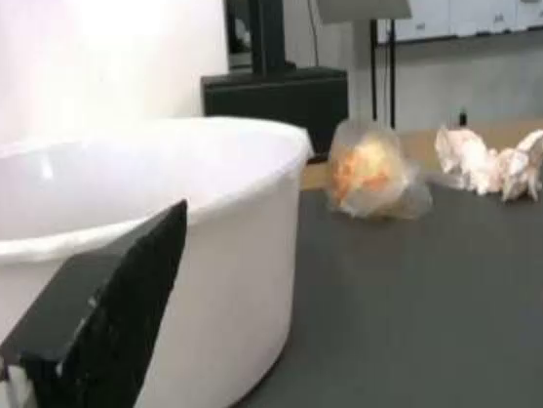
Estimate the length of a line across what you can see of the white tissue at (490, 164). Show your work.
True size ≈ 10.5 cm
Endpoints: (440, 163), (541, 166)
Apparent size = √((541 − 440)² + (166 − 163)²) = 101 px
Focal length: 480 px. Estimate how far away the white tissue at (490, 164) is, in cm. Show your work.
Distance from the camera = focal length × true size ÷ apparent size = 480 × 10.5 ÷ 101 = 49.9 cm
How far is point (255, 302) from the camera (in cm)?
23.5
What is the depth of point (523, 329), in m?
0.294
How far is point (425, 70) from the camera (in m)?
3.178
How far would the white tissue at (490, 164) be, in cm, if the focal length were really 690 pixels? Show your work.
Distance from the camera = focal length × true size ÷ apparent size = 690 × 10.5 ÷ 101 = 71.7 cm
